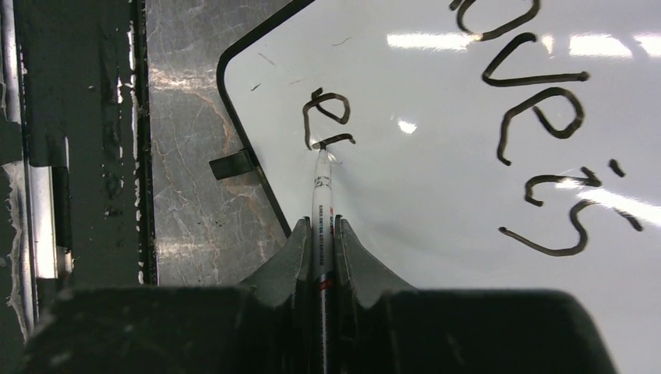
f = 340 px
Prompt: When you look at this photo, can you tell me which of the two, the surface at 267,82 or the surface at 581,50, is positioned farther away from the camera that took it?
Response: the surface at 267,82

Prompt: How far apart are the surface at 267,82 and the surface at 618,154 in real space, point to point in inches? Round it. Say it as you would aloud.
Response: six inches

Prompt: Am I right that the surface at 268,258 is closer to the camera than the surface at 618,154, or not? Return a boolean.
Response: false

